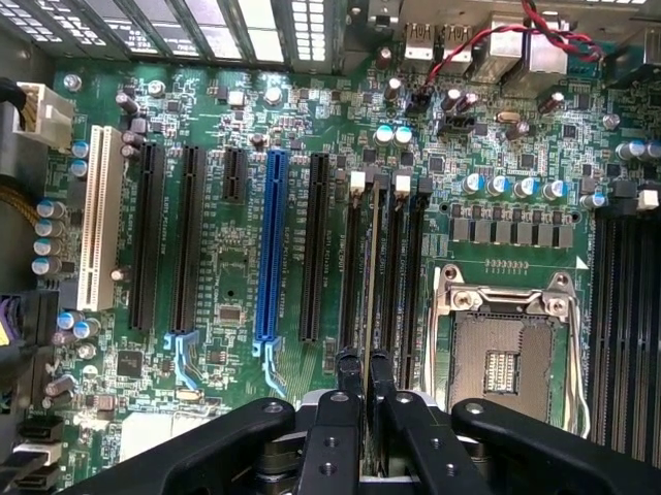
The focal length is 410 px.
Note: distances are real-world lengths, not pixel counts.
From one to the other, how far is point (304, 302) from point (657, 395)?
0.588 ft

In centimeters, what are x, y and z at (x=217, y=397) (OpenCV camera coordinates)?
(-5.5, 7.1, 19.8)

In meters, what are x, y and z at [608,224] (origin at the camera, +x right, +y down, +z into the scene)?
(0.137, -0.014, 0.198)

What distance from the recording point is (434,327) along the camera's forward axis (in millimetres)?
196

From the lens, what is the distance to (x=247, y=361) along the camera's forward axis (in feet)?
0.651

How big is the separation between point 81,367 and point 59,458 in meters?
0.045

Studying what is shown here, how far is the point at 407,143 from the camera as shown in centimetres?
19.8

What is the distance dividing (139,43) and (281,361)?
6.45 inches

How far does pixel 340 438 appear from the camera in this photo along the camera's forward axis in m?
0.088

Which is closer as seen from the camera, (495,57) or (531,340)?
(495,57)

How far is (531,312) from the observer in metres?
0.199

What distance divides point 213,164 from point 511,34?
14.8 centimetres

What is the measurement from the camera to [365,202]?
198 mm

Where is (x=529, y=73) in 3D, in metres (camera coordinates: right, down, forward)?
(0.088, -0.079, 0.178)

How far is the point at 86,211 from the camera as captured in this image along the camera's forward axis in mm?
184

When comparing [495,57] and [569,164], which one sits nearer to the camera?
[495,57]

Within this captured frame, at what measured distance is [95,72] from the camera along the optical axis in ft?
0.657

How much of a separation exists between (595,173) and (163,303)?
0.736 ft

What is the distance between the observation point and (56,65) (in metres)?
0.201

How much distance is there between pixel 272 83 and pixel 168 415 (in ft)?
0.561

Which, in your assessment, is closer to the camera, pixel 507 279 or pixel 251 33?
pixel 251 33
